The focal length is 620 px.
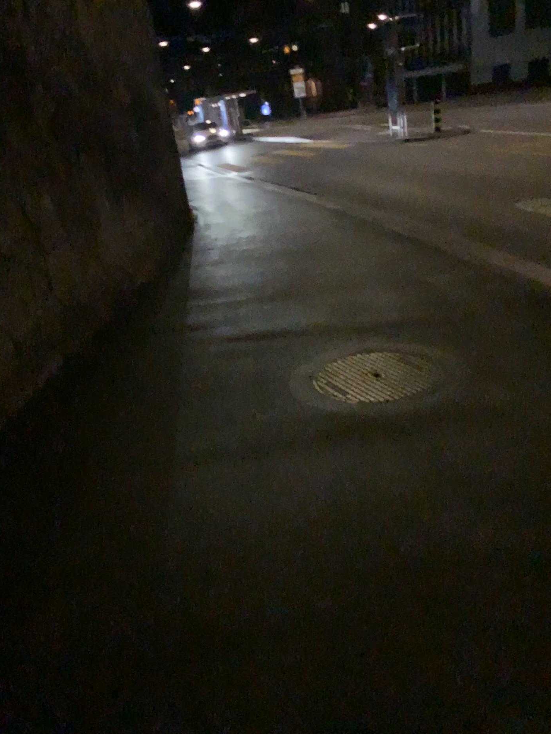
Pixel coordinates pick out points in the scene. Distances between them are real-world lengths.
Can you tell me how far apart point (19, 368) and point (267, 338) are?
1.59 m

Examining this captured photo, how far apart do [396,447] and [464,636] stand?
42.6 inches

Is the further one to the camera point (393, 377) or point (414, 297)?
point (414, 297)

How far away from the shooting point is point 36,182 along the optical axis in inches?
163

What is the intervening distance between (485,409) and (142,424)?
1.74 metres

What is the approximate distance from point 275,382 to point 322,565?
1.59m

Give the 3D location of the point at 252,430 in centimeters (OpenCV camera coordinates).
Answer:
(-12, 31, 306)

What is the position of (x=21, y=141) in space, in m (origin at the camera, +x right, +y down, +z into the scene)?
(-1.64, -1.46, 3.97)

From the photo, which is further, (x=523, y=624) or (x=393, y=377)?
(x=393, y=377)

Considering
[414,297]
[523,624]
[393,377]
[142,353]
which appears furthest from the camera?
[414,297]

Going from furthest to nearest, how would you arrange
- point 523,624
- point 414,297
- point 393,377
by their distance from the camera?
point 414,297, point 393,377, point 523,624

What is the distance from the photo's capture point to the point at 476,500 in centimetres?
232

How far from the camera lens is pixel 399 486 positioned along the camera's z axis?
247cm

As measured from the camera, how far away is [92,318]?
475 cm

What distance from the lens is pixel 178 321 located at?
483 centimetres

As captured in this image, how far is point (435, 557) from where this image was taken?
2.06 m

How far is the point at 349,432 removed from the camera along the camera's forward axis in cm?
294

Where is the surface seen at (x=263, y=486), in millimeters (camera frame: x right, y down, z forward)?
(-48, 495, 2578)

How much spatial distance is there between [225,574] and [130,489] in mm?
751

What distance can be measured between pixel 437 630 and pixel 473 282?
3.64 metres

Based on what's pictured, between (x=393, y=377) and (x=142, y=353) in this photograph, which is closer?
(x=393, y=377)

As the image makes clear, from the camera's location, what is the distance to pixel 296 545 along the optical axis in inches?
86.7

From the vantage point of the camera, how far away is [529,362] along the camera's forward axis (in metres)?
3.47
